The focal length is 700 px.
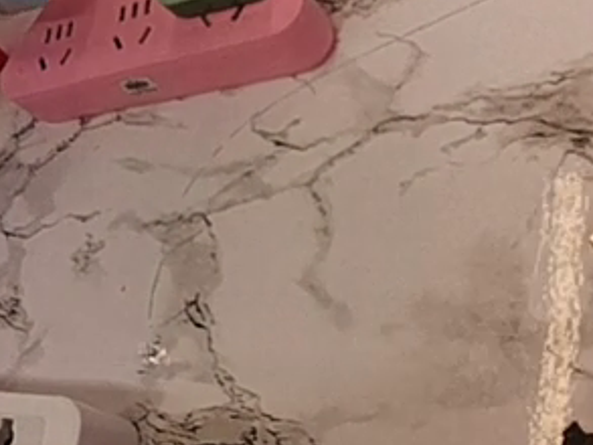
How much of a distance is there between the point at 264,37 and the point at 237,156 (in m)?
0.046

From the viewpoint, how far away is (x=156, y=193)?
0.880ft

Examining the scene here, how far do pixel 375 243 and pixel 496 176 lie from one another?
0.044 meters

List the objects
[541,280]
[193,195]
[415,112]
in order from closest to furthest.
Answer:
[541,280]
[415,112]
[193,195]

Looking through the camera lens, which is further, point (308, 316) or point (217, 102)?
point (217, 102)

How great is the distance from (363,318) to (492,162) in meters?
0.064

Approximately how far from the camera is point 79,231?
27.5cm

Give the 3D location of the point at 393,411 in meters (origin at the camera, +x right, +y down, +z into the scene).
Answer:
(0.028, 0.054, 0.194)

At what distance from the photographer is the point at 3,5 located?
0.253 m

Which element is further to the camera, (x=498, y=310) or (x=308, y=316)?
(x=308, y=316)

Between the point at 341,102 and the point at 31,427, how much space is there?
0.155 m

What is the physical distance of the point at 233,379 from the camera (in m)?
0.218

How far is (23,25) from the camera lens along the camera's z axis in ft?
1.219

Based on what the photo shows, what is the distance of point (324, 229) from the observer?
231mm

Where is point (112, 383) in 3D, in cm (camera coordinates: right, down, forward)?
(-6.3, 5.7, 23.5)

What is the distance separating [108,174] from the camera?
0.284 metres

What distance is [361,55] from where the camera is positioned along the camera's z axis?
10.22 inches

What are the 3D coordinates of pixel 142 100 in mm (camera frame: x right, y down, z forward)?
(-65, -51, 287)

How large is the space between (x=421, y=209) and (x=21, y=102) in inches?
7.25

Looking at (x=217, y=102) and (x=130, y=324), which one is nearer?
(x=130, y=324)

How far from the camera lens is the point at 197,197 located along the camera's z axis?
0.258m

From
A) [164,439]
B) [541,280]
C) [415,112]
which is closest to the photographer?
[541,280]

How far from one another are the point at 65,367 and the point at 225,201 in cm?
8.6
